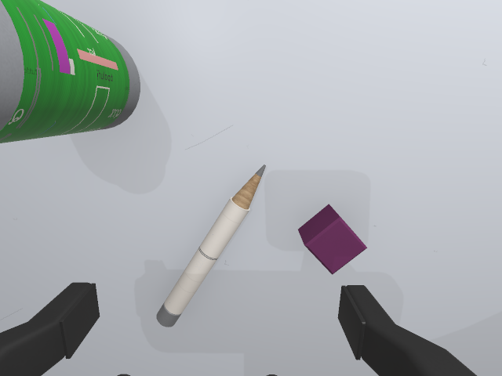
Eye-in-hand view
What's the image-vertical offset of the block from the gripper's line in the wrist camera? No need to be exact.
1 centimeter up.
which direction should the robot hand go, and how much, to face the spot at (x=409, y=62) straight on
No need to be exact.
10 centimeters right and 10 centimeters up.
Gripper needs to go left or right to reach the marker?
Left.
What left-right and up-down translation of the end effector aligns it with the spot at (x=197, y=319), leaving depth alone? No need to be exact.
2 centimeters left and 6 centimeters down.
How far should you strafe to line up with the block? No need to be exact.
6 centimeters right.
Tell me how far the end effector's fingertips are from the spot at (x=26, y=308). No need to be exact.
16 centimeters.
Determine the axial distance between the fingertips and the marker. No need to be exact.
5 centimeters.
Estimate how far from the lens the block is. No need to be exact.
16 centimeters.
